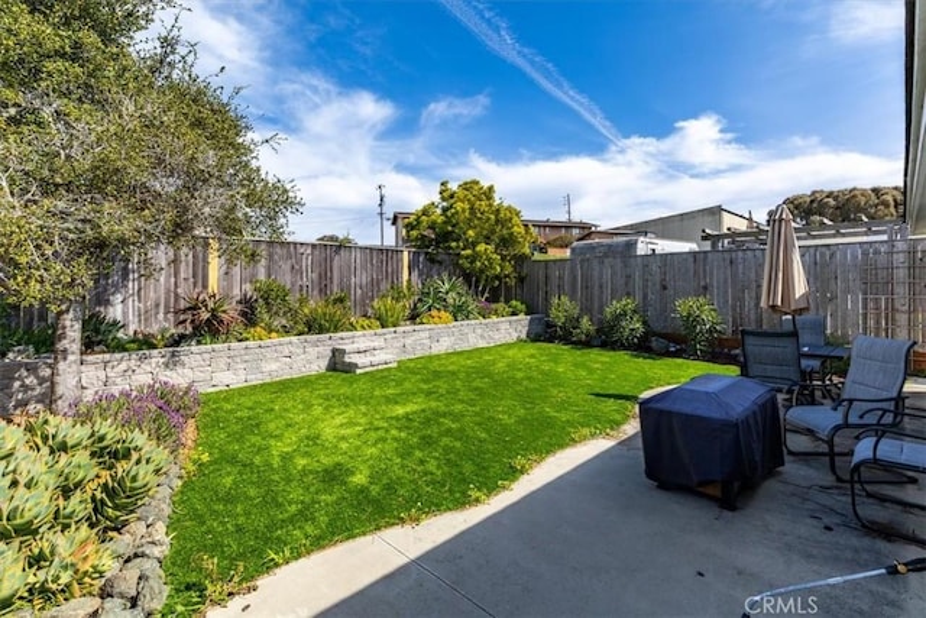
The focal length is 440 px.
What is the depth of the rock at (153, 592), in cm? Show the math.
Edges: (152, 575), (146, 617)
Actual size ≈ 20.8 cm
Apparent size = √((152 - 146)² + (617 - 575)²) = 42 px
Depth = focal length · actual size / apparent size = 440 · 20.8 / 42 = 217.9 cm
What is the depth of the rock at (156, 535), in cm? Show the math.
Edges: (142, 539), (170, 539)
Actual size ≈ 16.4 cm
Apparent size = 170 - 142 = 28 px
Depth = focal length · actual size / apparent size = 440 · 16.4 / 28 = 257.7 cm
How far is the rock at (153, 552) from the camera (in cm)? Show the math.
Edges: (135, 549), (167, 553)
Actual size ≈ 17.8 cm
Apparent size = √((167 - 135)² + (553 - 549)²) = 32 px
Depth = focal length · actual size / apparent size = 440 · 17.8 / 32 = 244.8 cm
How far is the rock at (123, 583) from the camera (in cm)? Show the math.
Edges: (103, 586), (138, 586)
Actual size ≈ 16.8 cm
Apparent size = 138 - 103 = 35 px
Depth = focal length · actual size / apparent size = 440 · 16.8 / 35 = 211.2 cm
